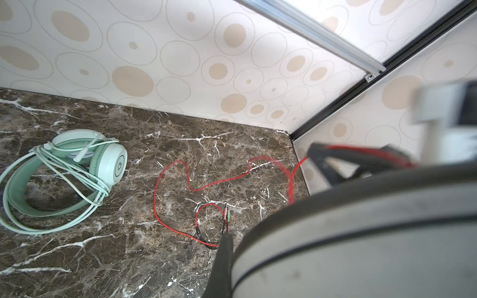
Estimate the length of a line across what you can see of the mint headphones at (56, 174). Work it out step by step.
True size ≈ 17.6 cm
Endpoints: (41, 145), (80, 221)
Size in the image = √((80 - 41)² + (221 - 145)²) = 85 px
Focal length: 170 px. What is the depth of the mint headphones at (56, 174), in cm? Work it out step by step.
Depth = focal length · true size / size in the image = 170 · 17.6 / 85 = 35.2 cm
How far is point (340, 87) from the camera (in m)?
0.668
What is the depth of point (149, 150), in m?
0.521
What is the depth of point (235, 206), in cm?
57.5
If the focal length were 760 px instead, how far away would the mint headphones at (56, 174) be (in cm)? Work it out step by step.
Depth = focal length · true size / size in the image = 760 · 17.6 / 85 = 157.4 cm
